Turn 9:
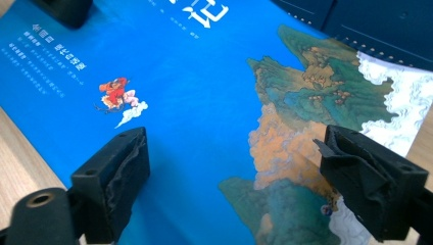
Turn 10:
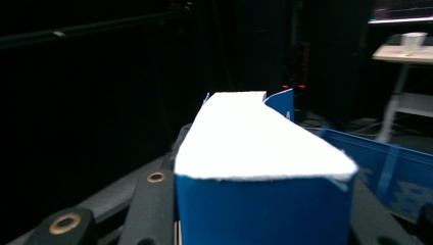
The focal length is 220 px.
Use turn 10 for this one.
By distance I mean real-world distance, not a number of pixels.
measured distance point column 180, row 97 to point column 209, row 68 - 302 mm.
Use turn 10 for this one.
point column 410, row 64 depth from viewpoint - 1400 mm.
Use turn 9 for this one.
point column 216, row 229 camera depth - 93 mm.
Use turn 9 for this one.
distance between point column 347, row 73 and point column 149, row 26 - 130 mm.
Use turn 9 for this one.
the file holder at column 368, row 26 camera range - 136 mm.
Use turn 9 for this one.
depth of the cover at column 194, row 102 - 124 mm.
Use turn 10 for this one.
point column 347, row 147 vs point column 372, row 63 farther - Point column 372, row 63.
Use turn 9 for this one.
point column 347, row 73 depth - 132 mm.
